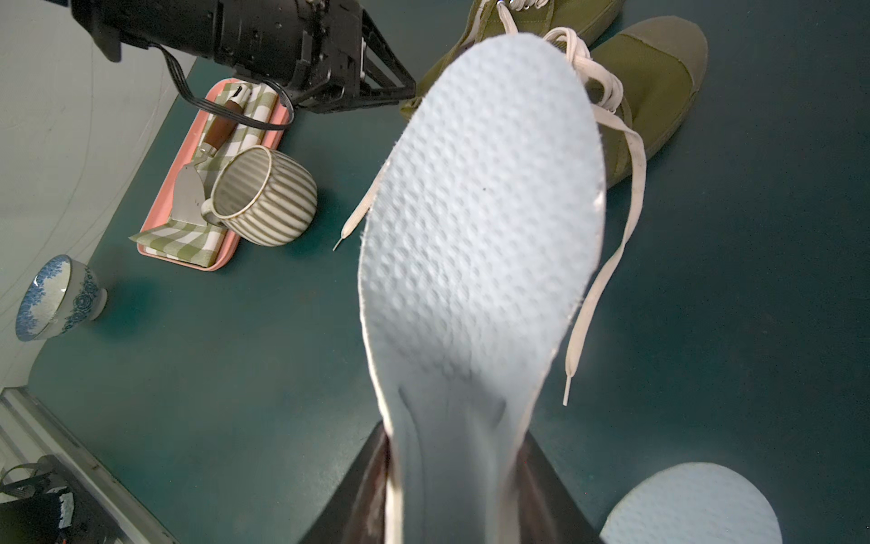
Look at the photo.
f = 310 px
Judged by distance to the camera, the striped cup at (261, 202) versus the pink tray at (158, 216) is closer.
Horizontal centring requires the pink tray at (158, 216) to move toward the right.
